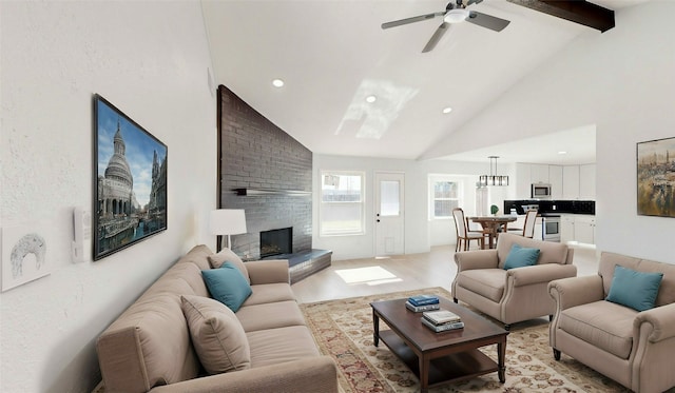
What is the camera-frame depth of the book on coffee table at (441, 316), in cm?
218.9
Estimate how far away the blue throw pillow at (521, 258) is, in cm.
327.3
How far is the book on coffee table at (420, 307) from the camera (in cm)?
247.9
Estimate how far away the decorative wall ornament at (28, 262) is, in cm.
75.2
